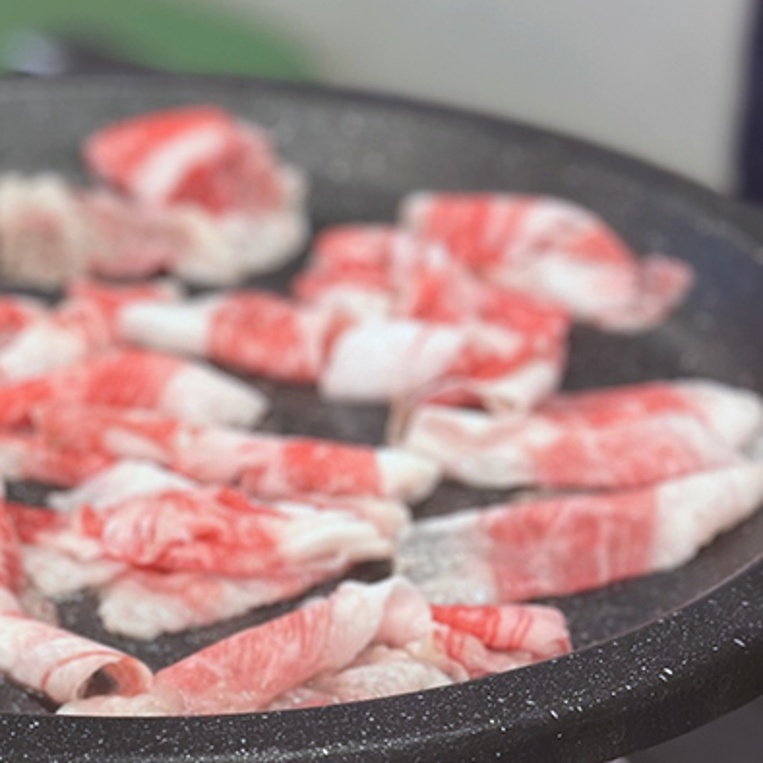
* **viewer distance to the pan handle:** 0.975 metres.
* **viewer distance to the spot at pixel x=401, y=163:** 0.848 metres.
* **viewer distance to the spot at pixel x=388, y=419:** 0.763 metres.
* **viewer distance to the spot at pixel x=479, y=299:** 0.794 metres.
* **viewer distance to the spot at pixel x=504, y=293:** 0.798 metres.
